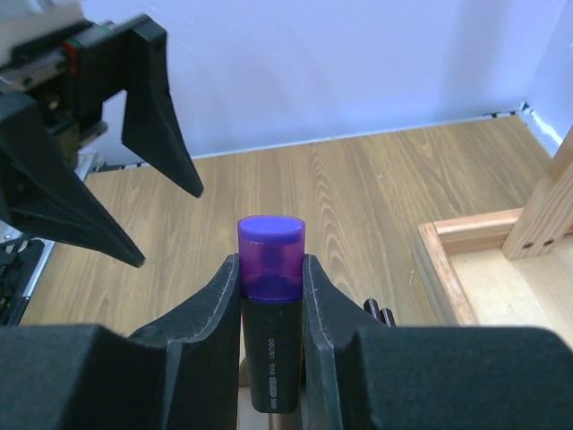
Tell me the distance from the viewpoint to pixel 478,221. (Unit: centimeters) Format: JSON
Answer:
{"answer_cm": 36.3}
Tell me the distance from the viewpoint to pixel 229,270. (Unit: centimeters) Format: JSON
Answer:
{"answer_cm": 12.4}
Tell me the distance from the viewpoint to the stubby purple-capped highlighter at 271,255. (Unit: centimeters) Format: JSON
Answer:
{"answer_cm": 12.6}
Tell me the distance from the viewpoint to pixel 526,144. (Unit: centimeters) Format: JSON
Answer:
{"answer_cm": 49.8}
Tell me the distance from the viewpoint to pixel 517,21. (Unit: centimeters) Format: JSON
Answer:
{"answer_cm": 48.6}
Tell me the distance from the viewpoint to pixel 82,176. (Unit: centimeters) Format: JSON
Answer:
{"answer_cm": 59.0}
